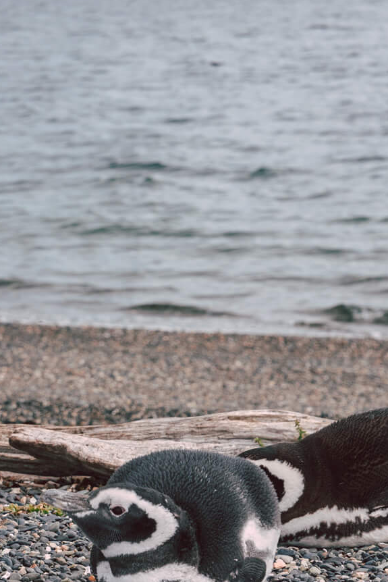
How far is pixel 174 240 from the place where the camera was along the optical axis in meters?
22.2

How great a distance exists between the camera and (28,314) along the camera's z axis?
57.8 ft

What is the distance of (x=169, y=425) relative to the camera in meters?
7.57

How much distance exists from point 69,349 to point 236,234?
7843mm

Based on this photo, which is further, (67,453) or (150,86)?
(150,86)

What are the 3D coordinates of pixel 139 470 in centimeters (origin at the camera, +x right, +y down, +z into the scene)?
(-24, 78, 503)

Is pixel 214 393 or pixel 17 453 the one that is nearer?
pixel 17 453

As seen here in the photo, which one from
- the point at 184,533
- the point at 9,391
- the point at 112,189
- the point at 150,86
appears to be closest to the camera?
the point at 184,533

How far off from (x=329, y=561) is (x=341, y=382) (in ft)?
26.2

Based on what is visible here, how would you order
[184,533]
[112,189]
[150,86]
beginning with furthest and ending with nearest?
[150,86], [112,189], [184,533]

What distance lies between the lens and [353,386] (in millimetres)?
13420

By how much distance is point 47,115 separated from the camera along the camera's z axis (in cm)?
4210

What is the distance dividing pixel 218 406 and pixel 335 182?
54.9ft

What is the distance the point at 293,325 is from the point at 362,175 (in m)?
12.9

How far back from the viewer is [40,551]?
578 cm

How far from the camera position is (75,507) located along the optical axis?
6.67 meters

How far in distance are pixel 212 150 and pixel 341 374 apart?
2007 cm

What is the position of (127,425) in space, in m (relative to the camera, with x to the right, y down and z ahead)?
(-0.45, 0.90, 7.73)

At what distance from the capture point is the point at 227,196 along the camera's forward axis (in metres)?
26.2

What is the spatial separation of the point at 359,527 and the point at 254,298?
41.7 ft

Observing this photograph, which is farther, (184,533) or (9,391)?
(9,391)

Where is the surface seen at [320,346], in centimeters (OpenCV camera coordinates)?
(173, 73, 1557)

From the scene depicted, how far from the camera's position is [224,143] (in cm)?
3473
